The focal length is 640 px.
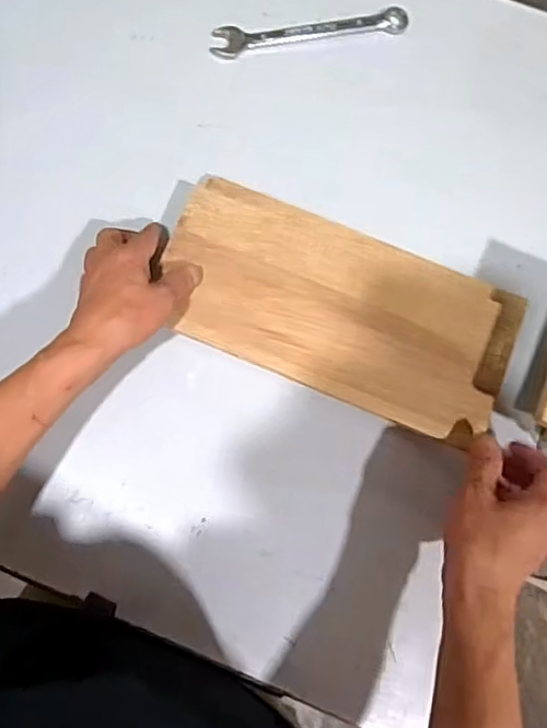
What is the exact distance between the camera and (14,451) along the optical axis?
0.434 meters

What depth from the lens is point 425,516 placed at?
580mm

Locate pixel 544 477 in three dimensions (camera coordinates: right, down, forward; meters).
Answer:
(0.196, 0.084, 0.519)

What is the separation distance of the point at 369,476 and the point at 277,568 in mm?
114

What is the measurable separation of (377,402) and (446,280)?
0.127 m

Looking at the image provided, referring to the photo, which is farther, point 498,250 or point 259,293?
point 498,250

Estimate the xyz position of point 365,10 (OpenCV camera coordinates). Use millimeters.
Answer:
(90, -364, 668)

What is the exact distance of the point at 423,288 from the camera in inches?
22.61

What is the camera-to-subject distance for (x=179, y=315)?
54.3cm

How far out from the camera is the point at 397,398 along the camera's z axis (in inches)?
21.75

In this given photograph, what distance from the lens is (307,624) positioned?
0.554 meters

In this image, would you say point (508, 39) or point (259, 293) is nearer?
point (259, 293)

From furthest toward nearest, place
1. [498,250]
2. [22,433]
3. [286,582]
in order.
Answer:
[498,250] > [286,582] > [22,433]

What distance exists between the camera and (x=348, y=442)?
1.918 ft

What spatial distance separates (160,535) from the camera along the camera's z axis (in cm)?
55.0

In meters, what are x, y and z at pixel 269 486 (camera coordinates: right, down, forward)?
(-0.008, 0.108, 0.573)

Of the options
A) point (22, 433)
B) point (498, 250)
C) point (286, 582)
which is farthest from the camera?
point (498, 250)

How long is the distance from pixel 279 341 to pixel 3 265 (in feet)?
0.913

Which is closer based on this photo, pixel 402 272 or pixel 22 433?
pixel 22 433

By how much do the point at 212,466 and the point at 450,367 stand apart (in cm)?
21.8

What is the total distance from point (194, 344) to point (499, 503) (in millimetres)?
271

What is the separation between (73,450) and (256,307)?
8.09 inches

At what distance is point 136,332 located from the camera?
470 mm
